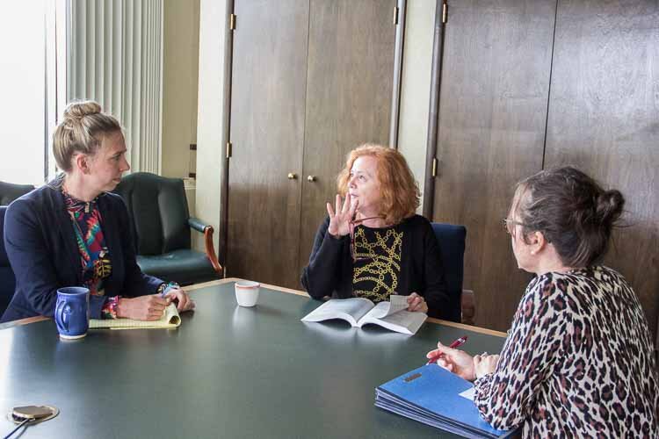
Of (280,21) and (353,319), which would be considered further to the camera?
(280,21)

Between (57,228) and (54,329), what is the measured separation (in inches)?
15.1

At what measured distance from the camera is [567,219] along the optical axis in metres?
1.14

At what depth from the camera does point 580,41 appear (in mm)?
2969

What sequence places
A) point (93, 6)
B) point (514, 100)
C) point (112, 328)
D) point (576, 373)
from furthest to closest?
point (93, 6)
point (514, 100)
point (112, 328)
point (576, 373)

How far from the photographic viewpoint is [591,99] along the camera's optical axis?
296 cm

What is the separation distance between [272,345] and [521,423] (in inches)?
24.9

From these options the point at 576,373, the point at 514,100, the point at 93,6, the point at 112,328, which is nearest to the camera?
the point at 576,373

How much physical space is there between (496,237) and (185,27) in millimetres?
2997

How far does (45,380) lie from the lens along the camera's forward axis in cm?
119

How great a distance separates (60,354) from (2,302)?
735 mm

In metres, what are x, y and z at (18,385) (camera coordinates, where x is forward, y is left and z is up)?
(1.16, 0.58, -0.31)

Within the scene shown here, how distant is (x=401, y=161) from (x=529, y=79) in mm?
1182

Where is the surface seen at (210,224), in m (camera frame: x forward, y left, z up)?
(4.36, 0.84, -0.03)

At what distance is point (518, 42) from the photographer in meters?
3.12

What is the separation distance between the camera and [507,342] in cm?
109

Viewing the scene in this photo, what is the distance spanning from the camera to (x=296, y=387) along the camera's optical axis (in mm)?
1249

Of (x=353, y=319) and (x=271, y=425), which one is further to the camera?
(x=353, y=319)

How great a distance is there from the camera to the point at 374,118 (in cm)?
357

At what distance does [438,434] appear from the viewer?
43.1 inches

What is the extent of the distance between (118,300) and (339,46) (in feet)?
8.13

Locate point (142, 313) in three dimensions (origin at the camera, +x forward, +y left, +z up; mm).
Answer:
(1586, 477, -239)

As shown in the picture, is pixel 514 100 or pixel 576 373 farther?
pixel 514 100
